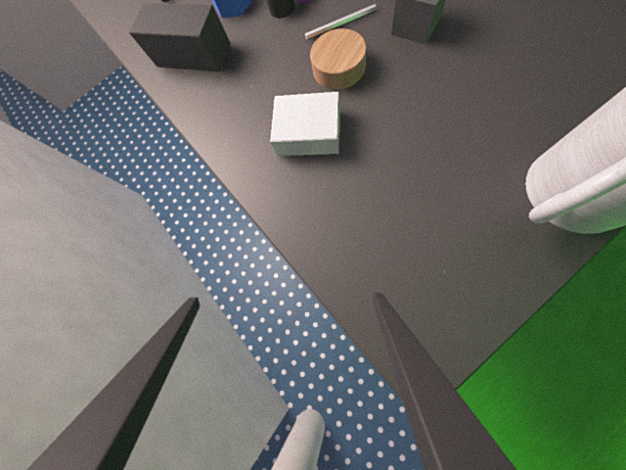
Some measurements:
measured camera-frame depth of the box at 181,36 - 25.4 centimetres
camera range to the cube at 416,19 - 24.2 centimetres
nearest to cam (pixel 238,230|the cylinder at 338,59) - the cylinder at 338,59
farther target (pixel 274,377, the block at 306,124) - pixel 274,377
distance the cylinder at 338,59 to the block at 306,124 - 7.4 centimetres
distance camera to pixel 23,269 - 44.2 centimetres
